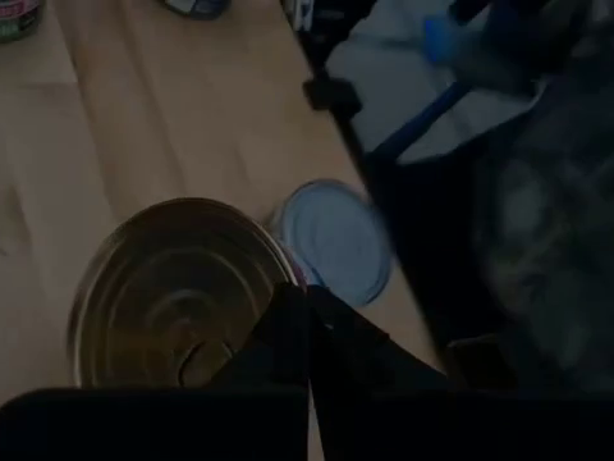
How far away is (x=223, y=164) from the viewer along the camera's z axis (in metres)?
0.278

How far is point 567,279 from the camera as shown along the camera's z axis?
0.569 meters

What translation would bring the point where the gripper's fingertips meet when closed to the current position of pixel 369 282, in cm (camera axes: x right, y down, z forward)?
(3.7, 1.3, 15.7)

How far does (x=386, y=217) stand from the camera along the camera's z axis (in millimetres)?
347

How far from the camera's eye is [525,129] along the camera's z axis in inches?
25.24

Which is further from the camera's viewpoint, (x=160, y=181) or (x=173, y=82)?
(x=173, y=82)

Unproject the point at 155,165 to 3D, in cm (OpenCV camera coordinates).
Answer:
(-9.4, -4.0, 25.0)

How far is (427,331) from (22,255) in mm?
276

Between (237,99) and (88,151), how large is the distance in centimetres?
11.9

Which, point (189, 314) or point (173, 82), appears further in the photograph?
point (173, 82)

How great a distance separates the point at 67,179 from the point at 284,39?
0.229m

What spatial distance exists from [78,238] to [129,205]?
0.034 m

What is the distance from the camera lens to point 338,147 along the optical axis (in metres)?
0.347

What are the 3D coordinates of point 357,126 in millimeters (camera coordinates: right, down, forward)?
(44, -94, 379)

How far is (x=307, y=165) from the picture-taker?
32.0 centimetres

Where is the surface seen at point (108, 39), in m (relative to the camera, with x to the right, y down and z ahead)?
(-0.132, -0.127, 0.264)

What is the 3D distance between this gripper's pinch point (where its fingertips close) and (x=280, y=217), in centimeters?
14.4

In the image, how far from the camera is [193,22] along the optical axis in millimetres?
310

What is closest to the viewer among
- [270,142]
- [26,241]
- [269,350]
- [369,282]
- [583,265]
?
[269,350]

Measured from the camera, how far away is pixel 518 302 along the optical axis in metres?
0.610

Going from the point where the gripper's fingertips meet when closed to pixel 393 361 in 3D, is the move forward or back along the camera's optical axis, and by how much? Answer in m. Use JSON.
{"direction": "back", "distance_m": 0.042}

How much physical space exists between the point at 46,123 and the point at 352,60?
1.754m

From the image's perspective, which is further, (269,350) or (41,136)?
(41,136)

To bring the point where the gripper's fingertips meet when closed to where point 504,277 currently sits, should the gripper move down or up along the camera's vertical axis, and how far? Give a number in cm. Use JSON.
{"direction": "down", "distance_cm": 4.8}

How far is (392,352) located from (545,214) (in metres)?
0.612

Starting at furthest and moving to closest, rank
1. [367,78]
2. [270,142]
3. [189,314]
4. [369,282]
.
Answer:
1. [367,78]
2. [270,142]
3. [369,282]
4. [189,314]

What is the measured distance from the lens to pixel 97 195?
224 millimetres
